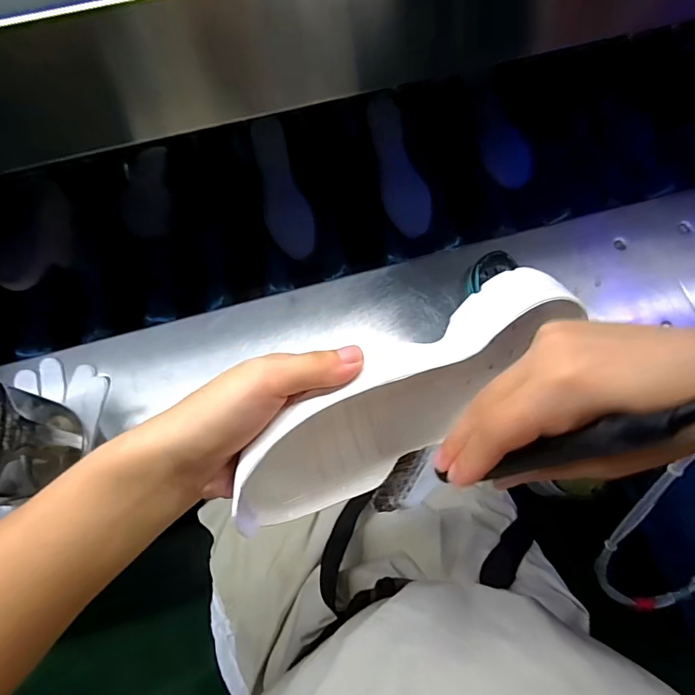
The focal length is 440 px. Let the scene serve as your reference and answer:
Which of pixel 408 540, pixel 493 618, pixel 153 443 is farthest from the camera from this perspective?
pixel 408 540

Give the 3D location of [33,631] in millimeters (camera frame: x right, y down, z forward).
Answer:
(-149, 135, 210)

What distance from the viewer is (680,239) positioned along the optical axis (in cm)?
69.3

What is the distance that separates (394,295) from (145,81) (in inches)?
19.48

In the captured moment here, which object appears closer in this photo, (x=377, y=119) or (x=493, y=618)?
(x=493, y=618)

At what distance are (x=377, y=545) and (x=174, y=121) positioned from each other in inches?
26.53

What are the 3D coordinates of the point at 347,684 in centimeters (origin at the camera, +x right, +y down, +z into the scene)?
(0.0, 16.6, 21.8)

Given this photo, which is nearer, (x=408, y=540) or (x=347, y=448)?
(x=347, y=448)

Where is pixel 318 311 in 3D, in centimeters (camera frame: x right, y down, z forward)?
(-4.1, -5.1, 63.1)

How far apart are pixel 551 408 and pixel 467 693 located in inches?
5.48

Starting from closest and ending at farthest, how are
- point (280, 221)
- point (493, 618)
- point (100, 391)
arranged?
point (493, 618), point (100, 391), point (280, 221)

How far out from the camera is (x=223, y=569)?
541 millimetres

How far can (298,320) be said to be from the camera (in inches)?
24.75

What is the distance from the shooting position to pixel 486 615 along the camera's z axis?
252mm

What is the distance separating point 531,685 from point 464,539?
256mm

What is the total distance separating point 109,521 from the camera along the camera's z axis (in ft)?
0.670

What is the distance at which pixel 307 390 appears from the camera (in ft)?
0.716

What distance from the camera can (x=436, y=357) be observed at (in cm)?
24.6

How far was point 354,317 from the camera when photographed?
629mm

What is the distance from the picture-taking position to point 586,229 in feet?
2.225

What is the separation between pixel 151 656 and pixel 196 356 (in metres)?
1.409

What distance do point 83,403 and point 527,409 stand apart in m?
0.594
